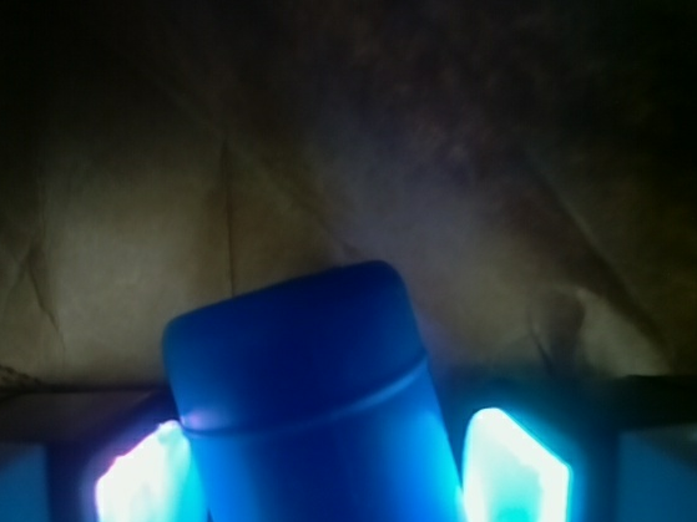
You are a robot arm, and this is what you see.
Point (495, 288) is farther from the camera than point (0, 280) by 2.4cm.
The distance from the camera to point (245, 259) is 6.7cm.
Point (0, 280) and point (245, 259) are 3.6cm apart.
